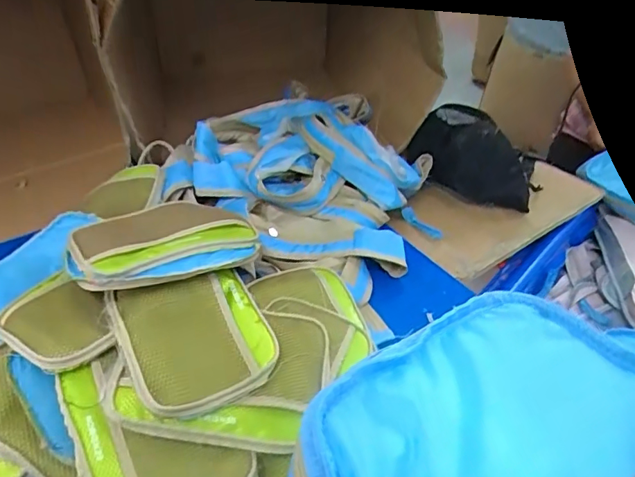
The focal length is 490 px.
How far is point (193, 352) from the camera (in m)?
0.463
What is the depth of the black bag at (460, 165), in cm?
90.6
